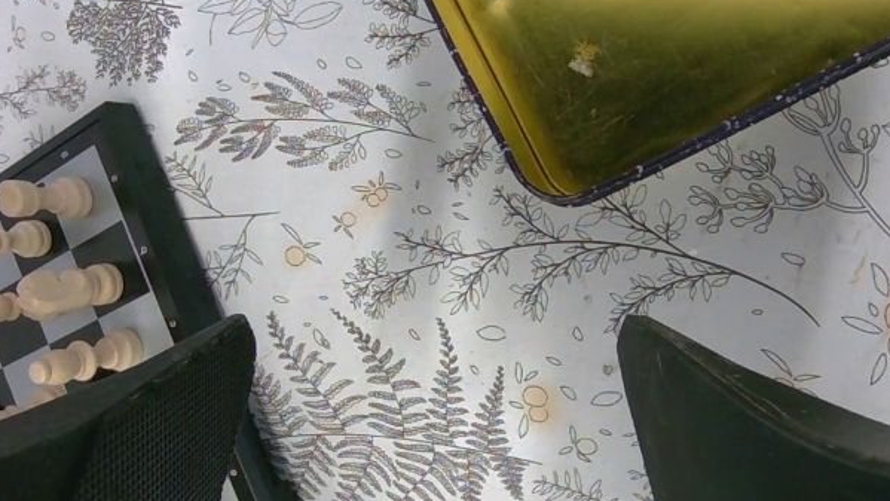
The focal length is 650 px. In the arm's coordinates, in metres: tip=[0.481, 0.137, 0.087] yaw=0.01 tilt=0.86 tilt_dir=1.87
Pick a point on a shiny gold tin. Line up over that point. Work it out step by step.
Shiny gold tin: at (647, 6)
Going straight down, the gripper lands at: (515, 288)
Gap right in the image ≈ 0.044 m
Gap up in the image ≈ 0.091 m
Image right, in the arm's axes = (cos(yaw), sin(yaw)) = (cos(0.01), sin(0.01)) = (1.000, 0.010)
Image up, in the arm's axes = (-sin(yaw), cos(yaw)) = (-0.010, 1.000)
Move = gap right * image right + gap up * image up = 0.044 * (1.000, 0.010) + 0.091 * (-0.010, 1.000) = (0.043, 0.091) m
New position = tip + move = (0.481, 0.137) + (0.043, 0.091) = (0.524, 0.228) m
Length of the move = sqrt(0.043^2 + 0.091^2) = 0.101 m
Lined up already (within 0.02 m)? 0.101 >= 0.02, so no
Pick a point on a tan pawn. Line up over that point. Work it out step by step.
Tan pawn: at (66, 198)
Going straight down, the gripper lands at: (515, 288)
Gap right in the image ≈ -0.175 m
Gap up in the image ≈ 0.034 m
Image right, in the arm's axes = (cos(yaw), sin(yaw)) = (cos(0.01), sin(0.01)) = (1.000, 0.010)
Image up, in the arm's axes = (-sin(yaw), cos(yaw)) = (-0.010, 1.000)
Move = gap right * image right + gap up * image up = -0.175 * (1.000, 0.010) + 0.034 * (-0.010, 1.000) = (-0.175, 0.032) m
New position = tip + move = (0.481, 0.137) + (-0.175, 0.032) = (0.306, 0.169) m
Length of the move = sqrt((-0.175)^2 + 0.032^2) = 0.178 m
Lined up already (within 0.02 m)? 0.178 >= 0.02, so no
